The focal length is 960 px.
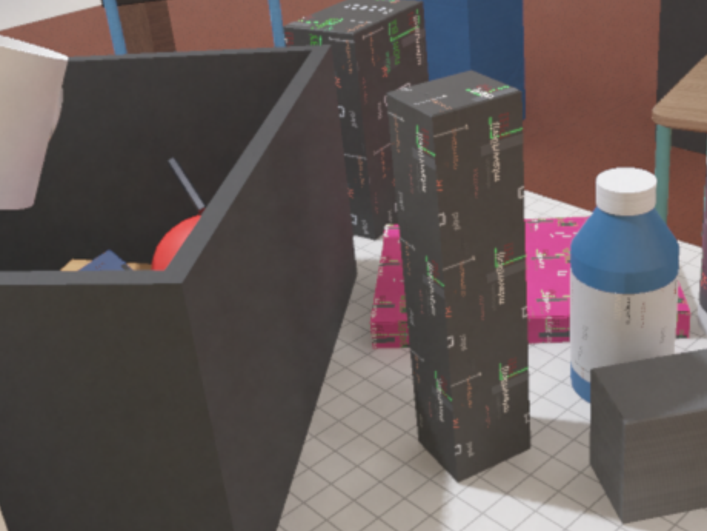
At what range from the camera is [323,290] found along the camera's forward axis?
0.585 metres

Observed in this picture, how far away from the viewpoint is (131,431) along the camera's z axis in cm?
39.6

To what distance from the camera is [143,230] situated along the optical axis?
694mm

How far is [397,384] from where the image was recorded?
1.884 feet

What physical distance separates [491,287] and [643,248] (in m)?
0.092

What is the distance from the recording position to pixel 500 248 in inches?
17.49

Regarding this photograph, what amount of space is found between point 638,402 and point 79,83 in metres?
0.418

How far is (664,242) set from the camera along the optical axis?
49.1 cm

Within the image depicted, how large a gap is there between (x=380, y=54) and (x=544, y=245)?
18.1 cm

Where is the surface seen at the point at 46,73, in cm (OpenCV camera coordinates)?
(-16.5, -10.4, 52.2)

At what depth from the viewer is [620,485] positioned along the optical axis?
0.450m

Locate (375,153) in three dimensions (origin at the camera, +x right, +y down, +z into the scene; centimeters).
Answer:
(1.7, -8.4, 71.0)

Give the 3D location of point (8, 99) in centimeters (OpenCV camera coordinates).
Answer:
(-18.1, -8.8, 51.0)

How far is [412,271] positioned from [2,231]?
381 mm

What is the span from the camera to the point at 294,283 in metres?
0.517

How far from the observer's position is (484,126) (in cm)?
41.2
